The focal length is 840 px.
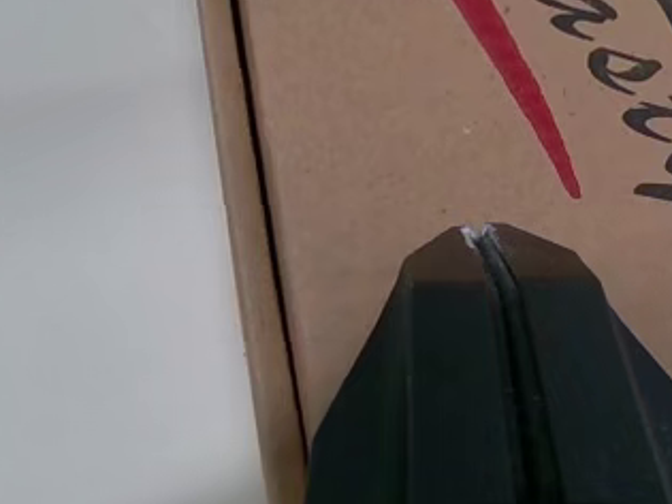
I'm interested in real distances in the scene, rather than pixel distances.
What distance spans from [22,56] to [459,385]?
13.0cm

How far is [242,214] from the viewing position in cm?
11.2

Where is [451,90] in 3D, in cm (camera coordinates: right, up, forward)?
(1.6, 2.2, 11.4)

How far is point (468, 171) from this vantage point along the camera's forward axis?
0.359ft

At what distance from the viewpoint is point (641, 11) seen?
0.123m

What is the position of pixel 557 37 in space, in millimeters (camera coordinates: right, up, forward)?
(33, 32, 119)

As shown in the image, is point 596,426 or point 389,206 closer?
point 596,426

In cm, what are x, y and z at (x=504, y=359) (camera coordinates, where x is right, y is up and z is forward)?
(1.4, -0.9, 7.0)

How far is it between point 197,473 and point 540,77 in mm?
84

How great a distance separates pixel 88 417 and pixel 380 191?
6.8 cm

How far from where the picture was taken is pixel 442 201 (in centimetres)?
10.8

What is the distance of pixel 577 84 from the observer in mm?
117

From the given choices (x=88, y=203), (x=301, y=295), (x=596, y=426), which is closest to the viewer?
(x=596, y=426)

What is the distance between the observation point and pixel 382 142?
4.35 inches

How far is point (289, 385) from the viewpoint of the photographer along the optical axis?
10.3 cm

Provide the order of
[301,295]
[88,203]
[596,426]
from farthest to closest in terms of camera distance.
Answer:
[88,203], [301,295], [596,426]

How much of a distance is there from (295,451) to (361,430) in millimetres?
35

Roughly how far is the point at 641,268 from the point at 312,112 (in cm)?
4.8

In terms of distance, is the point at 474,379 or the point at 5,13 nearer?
the point at 474,379

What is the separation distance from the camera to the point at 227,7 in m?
0.121

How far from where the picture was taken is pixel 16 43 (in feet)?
0.543

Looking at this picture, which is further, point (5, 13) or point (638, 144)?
point (5, 13)
